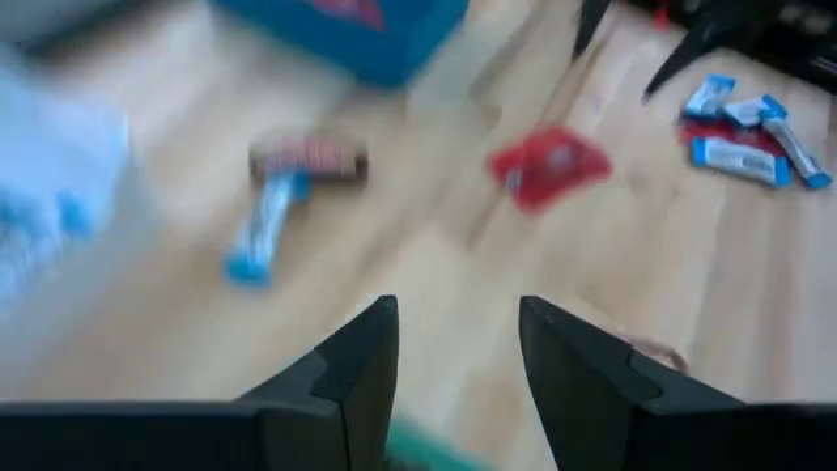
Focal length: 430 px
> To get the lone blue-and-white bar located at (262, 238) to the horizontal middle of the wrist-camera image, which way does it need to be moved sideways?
right
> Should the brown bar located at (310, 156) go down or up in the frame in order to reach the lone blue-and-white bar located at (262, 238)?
down
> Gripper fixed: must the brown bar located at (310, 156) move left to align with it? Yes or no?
no
